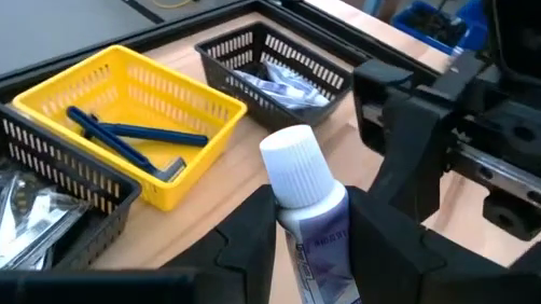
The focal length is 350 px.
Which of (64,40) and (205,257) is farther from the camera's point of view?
(64,40)

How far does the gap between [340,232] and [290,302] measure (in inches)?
7.42

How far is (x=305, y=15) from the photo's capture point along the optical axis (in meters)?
0.565

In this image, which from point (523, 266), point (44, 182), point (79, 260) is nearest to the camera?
point (523, 266)

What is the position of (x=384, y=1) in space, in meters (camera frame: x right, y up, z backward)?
(0.725, 0.958, -2.173)

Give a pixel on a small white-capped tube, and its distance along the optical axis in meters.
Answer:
(310, 220), 0.091 meters

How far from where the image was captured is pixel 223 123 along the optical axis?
1.083ft

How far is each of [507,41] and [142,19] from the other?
2283 millimetres

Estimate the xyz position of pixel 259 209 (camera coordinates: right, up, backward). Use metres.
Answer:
(-0.003, -0.014, -0.088)

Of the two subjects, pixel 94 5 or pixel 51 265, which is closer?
pixel 51 265

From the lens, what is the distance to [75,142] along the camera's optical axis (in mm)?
254

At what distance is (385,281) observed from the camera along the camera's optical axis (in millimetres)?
73

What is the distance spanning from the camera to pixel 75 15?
2012 mm

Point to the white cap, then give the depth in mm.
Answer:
(292, 156), 90 mm

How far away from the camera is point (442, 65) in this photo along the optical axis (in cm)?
54.4

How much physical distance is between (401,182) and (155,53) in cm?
38.0

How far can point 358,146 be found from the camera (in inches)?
15.30

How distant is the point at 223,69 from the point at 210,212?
0.150m

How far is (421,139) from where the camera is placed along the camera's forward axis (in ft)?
0.470
